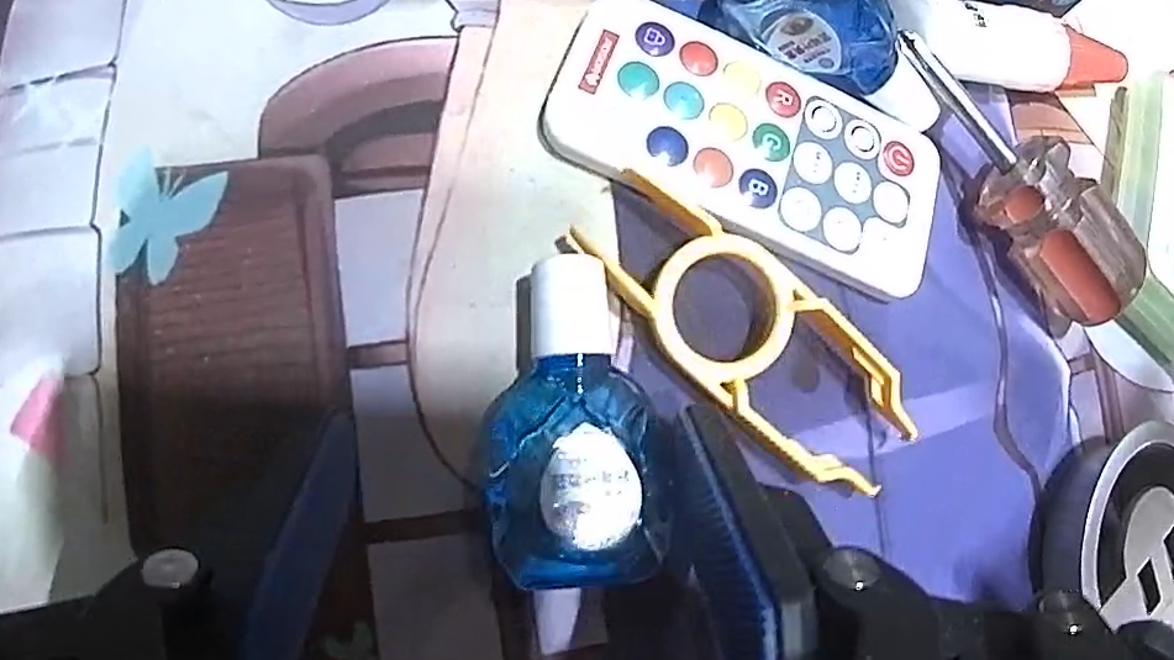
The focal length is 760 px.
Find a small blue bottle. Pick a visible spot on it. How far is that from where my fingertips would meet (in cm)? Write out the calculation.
Where the fingertips would meet: at (512, 423), depth: about 13.1 cm
Small blue bottle: at (575, 478), depth: about 10.7 cm
Forward = object depth - fingertip depth = 10.7 - 13.1 = -2.4 cm
Right of the fingertips: about 0.9 cm
Down from the fingertips: about 0.2 cm
Distance = sqrt(forward^2 + right^2 + down^2) = sqrt((-2.4)^2 + 0.9^2 + 0.2^2) = 2.6 cm
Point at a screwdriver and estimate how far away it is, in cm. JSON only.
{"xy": [1056, 231], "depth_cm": 13.5}
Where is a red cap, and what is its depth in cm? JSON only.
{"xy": [1095, 62], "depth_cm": 15.7}
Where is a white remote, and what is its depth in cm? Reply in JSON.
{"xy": [740, 141], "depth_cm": 14.7}
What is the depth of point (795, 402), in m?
0.138
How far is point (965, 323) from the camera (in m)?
0.147
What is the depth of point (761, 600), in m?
0.073
